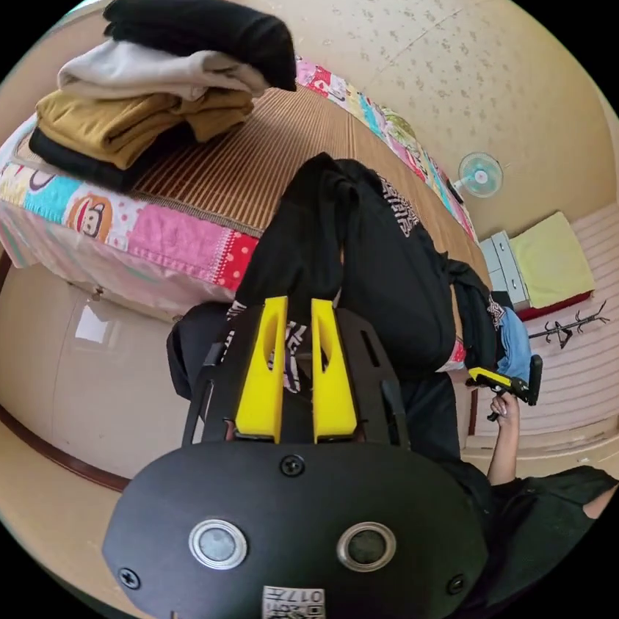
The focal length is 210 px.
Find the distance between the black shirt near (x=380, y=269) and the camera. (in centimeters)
36.3 centimeters.

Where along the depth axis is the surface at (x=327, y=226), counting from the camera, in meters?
0.292 meters.

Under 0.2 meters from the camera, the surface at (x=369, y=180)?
No.

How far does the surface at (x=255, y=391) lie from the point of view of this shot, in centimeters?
7.2 centimeters.

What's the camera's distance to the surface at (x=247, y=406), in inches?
2.6 inches.

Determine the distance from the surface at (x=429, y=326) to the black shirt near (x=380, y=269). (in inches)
7.7 inches.

